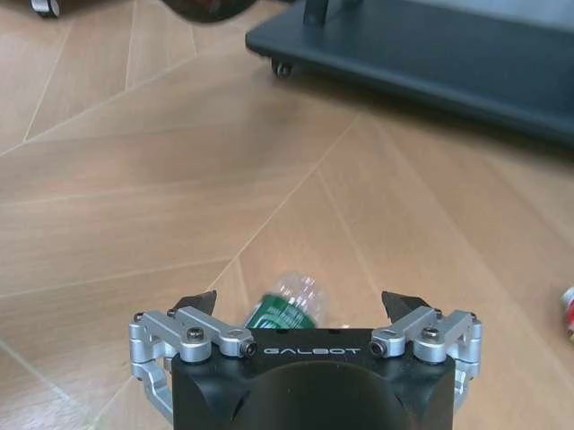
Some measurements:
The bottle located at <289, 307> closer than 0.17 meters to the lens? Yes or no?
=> No.
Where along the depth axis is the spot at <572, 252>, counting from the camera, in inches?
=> 17.0
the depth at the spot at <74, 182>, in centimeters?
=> 47.7
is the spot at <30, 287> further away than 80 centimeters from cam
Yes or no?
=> No.
